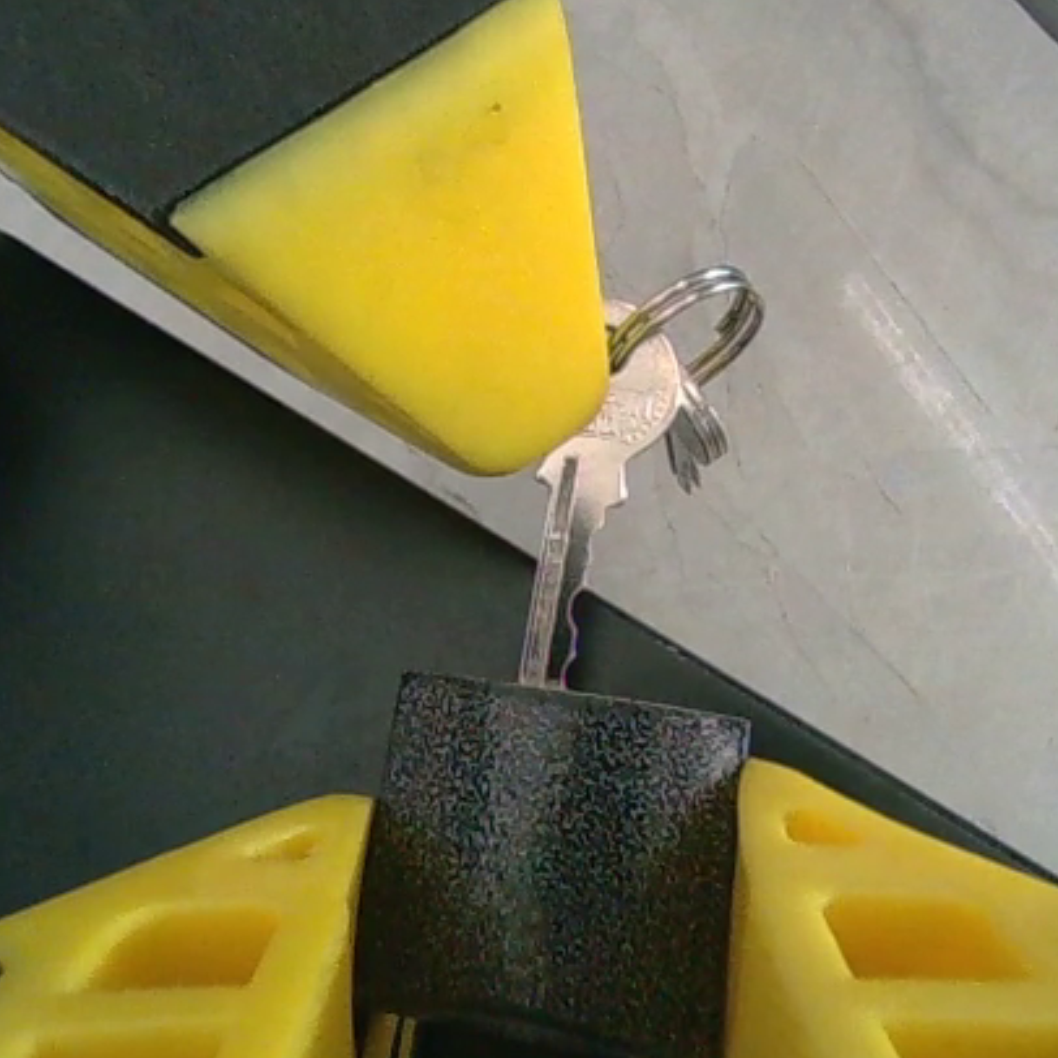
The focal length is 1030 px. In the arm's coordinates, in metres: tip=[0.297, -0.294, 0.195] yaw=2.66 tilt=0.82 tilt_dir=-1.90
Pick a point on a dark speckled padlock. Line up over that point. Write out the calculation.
Dark speckled padlock: at (553, 874)
Going straight down, the gripper lands at: (546, 846)
Error right in the image ≈ 0.002 m
Error up in the image ≈ -0.002 m
Image right, in the arm's axes = (cos(yaw), sin(yaw)) = (cos(2.66), sin(2.66)) = (-0.886, 0.463)
Image up, in the arm's axes = (-sin(yaw), cos(yaw)) = (-0.463, -0.886)
Move = error right × image right + error up × image up = 0.002 × (-0.886, 0.463) + (-0.002) × (-0.463, -0.886) = (-0.001, 0.003) m
New position = tip + move = (0.297, -0.294) + (-0.001, 0.003) = (0.296, -0.291) m
Length of the move = √((-0.001)² + 0.003²) = 0.003 m
Lined up to begin with (within 0.02 m)? 0.003 < 0.02, so yes
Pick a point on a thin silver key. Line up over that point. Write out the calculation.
Thin silver key: at (558, 574)
Going straight down, the gripper lands at: (546, 846)
Error right in the image ≈ 0.001 m
Error up in the image ≈ 0.026 m
Image right, in the arm's axes = (cos(yaw), sin(yaw)) = (cos(2.66), sin(2.66)) = (-0.886, 0.463)
Image up, in the arm's axes = (-sin(yaw), cos(yaw)) = (-0.463, -0.886)
Move = error right × image right + error up × image up = 0.001 × (-0.886, 0.463) + 0.026 × (-0.463, -0.886) = (-0.013, -0.023) m
New position = tip + move = (0.297, -0.294) + (-0.013, -0.023) = (0.284, -0.317) m
Length of the move = √((-0.013)² + (-0.023)²) = 0.026 m
Lined up to begin with (within 0.02 m)? 0.026 ≥ 0.02, so no
